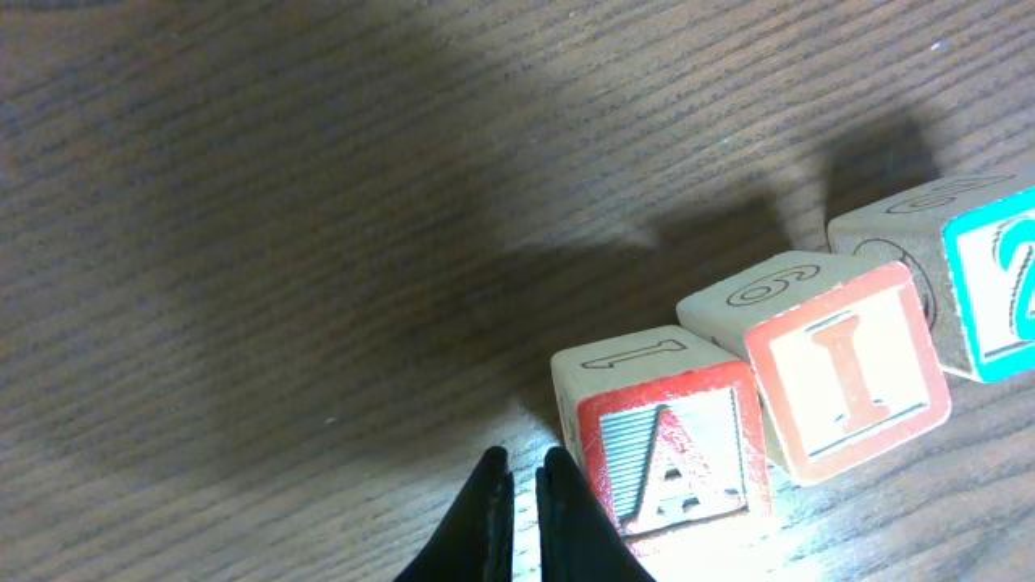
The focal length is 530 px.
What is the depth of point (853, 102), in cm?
11.1
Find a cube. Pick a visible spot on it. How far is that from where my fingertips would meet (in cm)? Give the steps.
Where the fingertips would meet: pixel (516, 478), depth ≈ 9.5 cm
Cube: pixel (817, 314), depth ≈ 8.4 cm
Ahead = object depth − fingertip depth = 8.4 − 9.5 = -1.1 cm
Right of the fingertips ≈ 4.8 cm
Down from the fingertips ≈ -3.0 cm
Distance = √(ahead² + right² + down²) = √((-1.1)² + 4.8² + (-3.0)²) = 5.8 cm
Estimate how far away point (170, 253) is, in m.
0.102
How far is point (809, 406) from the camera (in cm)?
8.6
